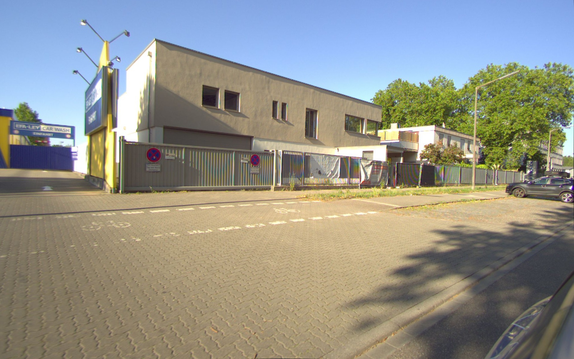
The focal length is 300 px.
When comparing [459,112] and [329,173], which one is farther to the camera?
[459,112]

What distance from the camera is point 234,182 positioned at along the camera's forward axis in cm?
1464

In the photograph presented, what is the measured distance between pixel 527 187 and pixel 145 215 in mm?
25067

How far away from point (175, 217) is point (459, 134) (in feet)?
150

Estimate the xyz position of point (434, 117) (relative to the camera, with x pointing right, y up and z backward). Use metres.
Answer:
(27.55, 10.30, -53.91)

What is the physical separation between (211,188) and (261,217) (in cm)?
661

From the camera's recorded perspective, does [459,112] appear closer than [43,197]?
No

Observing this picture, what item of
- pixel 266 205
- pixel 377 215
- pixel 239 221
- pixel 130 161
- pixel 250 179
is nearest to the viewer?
pixel 239 221

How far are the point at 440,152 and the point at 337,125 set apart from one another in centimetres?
1665

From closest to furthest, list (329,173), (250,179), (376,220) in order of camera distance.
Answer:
(376,220) < (250,179) < (329,173)

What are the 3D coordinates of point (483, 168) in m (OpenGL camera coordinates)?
(24.21, 0.89, -35.77)

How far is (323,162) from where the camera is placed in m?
17.8

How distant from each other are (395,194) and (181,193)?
1050 centimetres

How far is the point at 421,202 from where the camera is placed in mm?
12685

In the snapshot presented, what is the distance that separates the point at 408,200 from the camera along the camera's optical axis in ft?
43.7

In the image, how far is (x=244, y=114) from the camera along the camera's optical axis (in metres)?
19.9

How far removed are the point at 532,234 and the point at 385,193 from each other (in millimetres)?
7678

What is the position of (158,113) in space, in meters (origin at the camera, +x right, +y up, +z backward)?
(-6.92, 3.33, -16.43)

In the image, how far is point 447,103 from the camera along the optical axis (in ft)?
173

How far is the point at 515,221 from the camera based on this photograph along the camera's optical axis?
958 cm

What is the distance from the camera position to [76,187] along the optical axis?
1246 centimetres

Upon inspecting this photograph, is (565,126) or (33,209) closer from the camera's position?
(33,209)

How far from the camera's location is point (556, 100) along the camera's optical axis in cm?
4218
